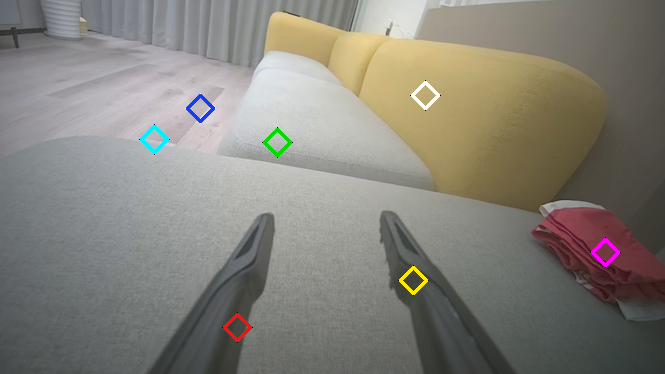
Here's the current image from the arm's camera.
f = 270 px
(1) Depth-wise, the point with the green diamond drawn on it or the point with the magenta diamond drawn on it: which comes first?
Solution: point with the magenta diamond drawn on it
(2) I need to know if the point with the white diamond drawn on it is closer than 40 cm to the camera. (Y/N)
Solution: N
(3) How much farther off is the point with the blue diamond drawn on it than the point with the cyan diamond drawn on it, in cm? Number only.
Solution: 49.1
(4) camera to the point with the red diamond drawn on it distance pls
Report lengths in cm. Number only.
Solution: 6.7
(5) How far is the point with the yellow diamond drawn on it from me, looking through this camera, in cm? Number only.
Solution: 7.7
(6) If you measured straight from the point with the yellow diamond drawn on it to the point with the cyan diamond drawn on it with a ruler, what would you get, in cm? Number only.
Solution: 137.4
